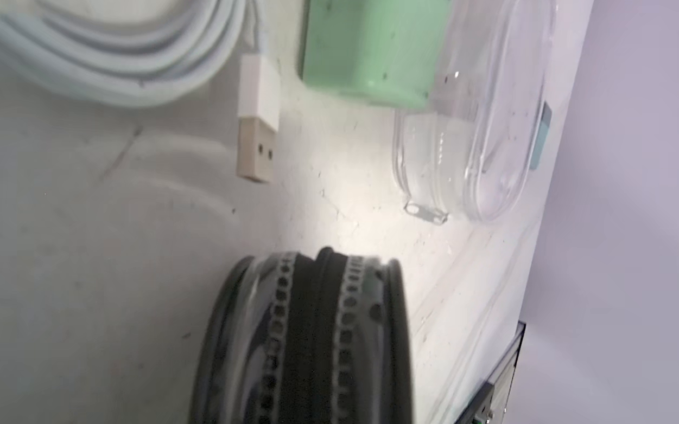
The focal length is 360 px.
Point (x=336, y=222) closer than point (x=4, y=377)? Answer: No
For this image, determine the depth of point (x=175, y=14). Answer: 7.2 centimeters
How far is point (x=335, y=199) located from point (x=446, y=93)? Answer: 5.7 centimeters
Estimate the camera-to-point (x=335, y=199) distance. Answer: 13.6 centimeters
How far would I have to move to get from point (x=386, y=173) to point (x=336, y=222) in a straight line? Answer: 3.7 centimeters
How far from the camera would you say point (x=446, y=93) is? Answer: 14.2 centimeters
